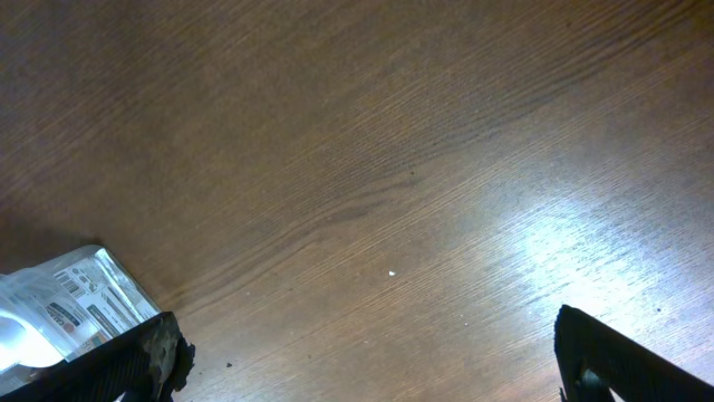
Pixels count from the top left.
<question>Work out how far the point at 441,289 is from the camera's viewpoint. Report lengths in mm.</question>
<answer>324 mm</answer>
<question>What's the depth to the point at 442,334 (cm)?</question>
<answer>33.5 cm</answer>
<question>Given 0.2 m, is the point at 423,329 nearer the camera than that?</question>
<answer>No</answer>
